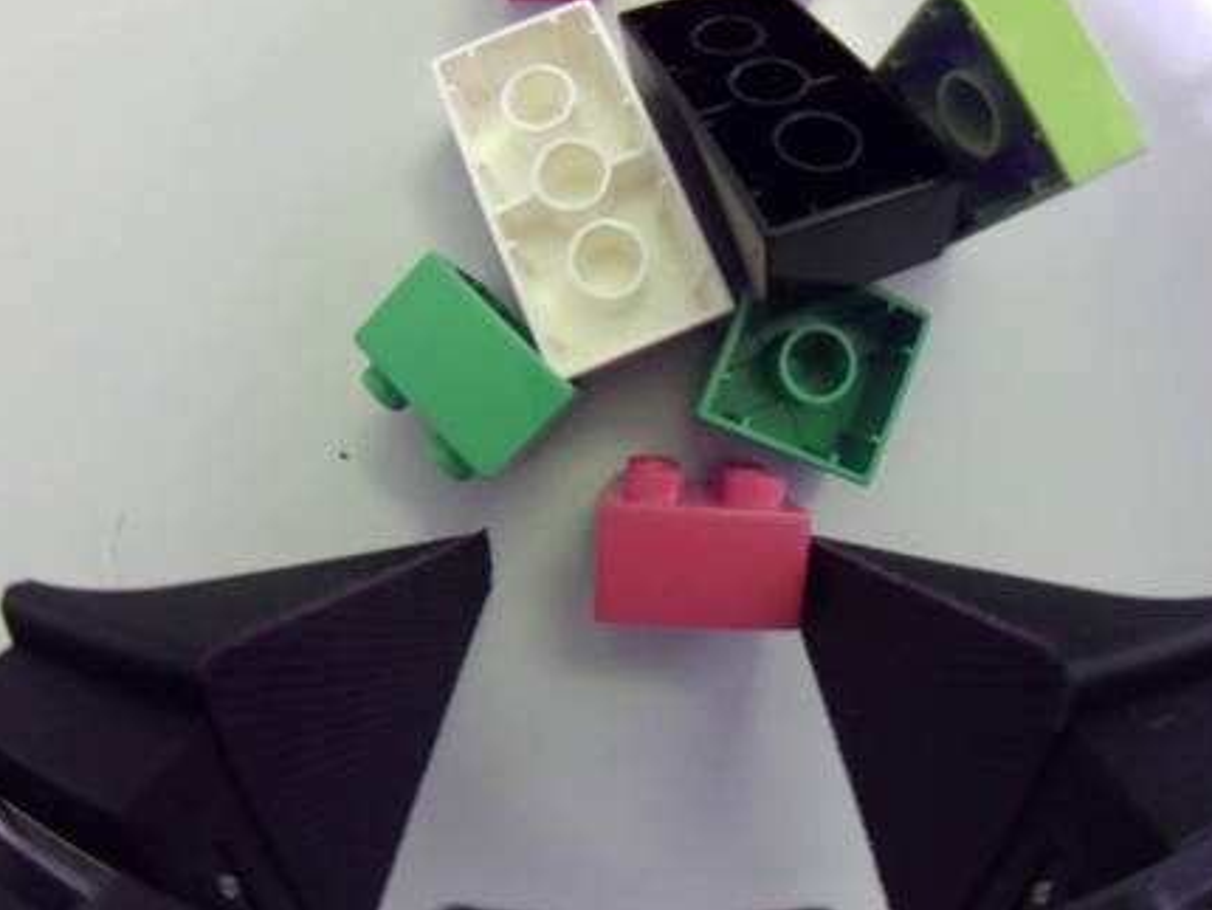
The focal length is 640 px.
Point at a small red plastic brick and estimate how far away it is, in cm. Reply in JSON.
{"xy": [706, 542], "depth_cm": 9.1}
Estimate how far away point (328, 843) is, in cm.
5.8
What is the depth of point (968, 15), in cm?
6.2
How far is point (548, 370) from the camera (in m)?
0.092
